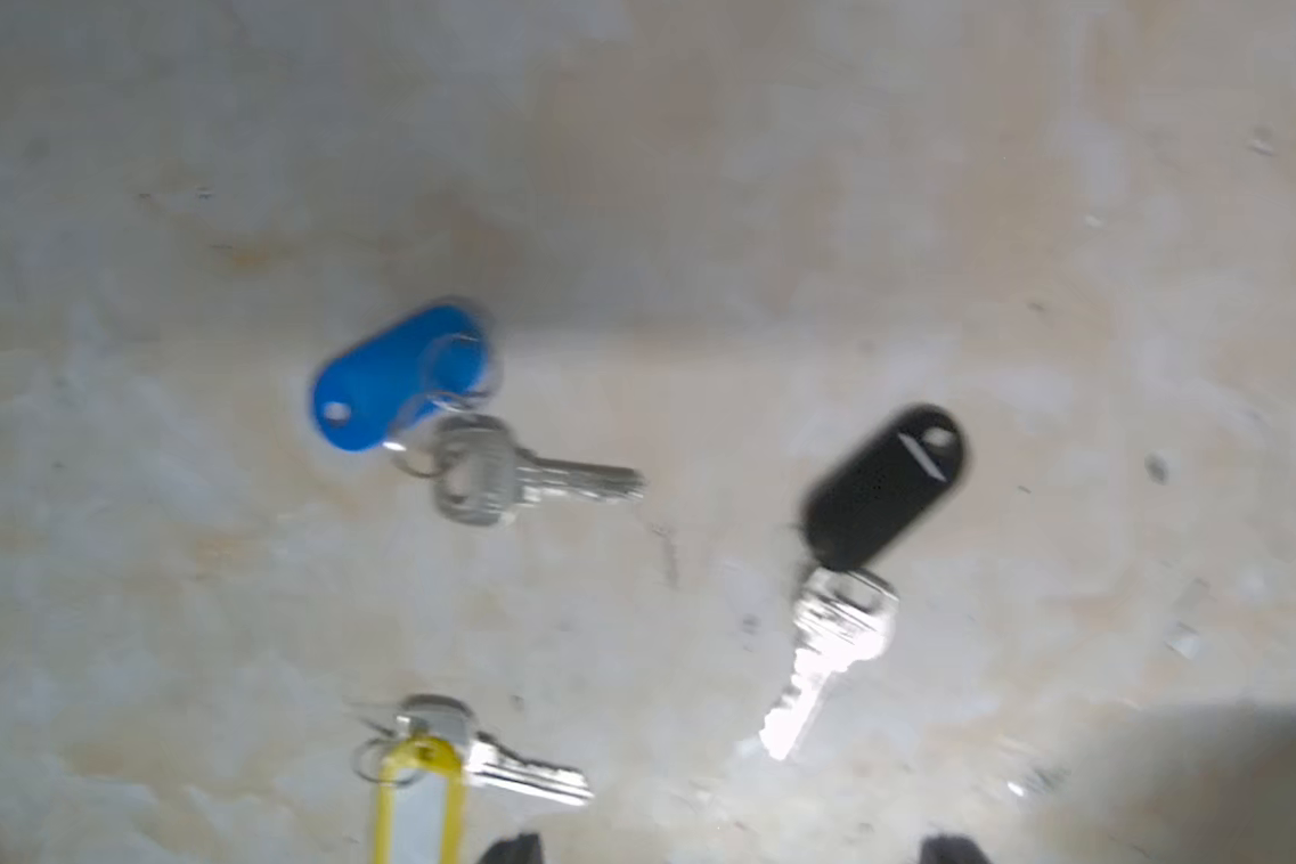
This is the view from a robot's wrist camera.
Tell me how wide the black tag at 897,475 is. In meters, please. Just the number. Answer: 0.02
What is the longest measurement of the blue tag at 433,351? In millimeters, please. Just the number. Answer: 48
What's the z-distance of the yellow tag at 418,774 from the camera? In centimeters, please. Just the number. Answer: 20
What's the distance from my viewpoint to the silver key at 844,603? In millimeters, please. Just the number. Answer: 201
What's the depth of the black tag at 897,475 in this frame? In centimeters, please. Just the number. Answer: 20
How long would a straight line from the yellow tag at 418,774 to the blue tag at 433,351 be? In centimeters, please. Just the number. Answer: 10
